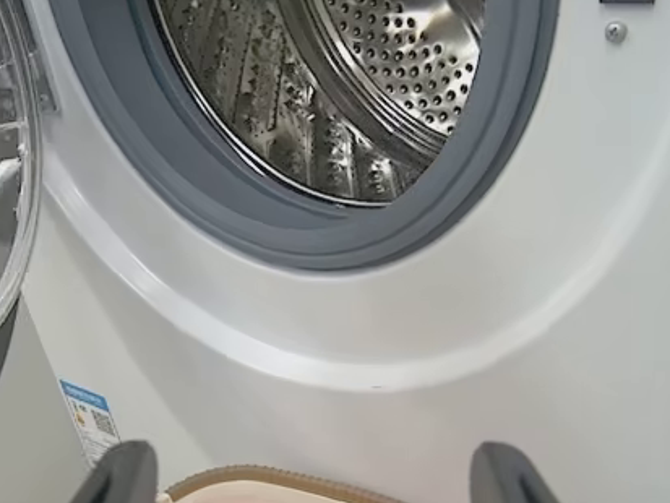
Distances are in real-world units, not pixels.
direct distance the spot at pixel 216,310–the spot at pixel 141,398 ... 0.142 meters
point-to-point distance the spot at pixel 258,336–the spot at pixel 132,116 ... 0.173 meters
depth reading for the spot at pixel 216,310 ... 0.582 meters
